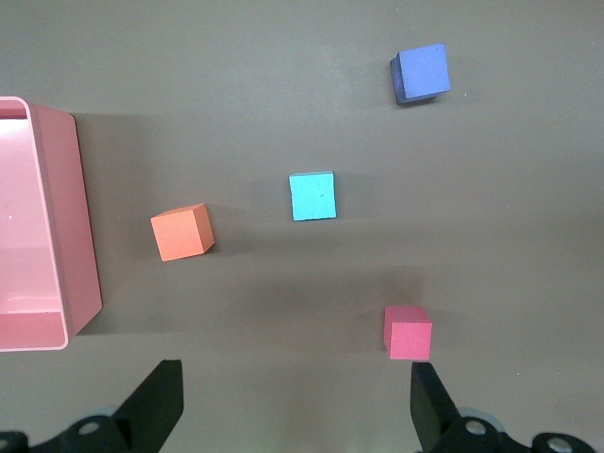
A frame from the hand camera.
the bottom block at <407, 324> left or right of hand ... right
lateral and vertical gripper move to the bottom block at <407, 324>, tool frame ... right by 13.1 centimetres and down by 11.6 centimetres
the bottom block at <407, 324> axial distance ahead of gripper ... 38.4 centimetres
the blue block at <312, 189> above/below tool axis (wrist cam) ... up by 7.7 centimetres
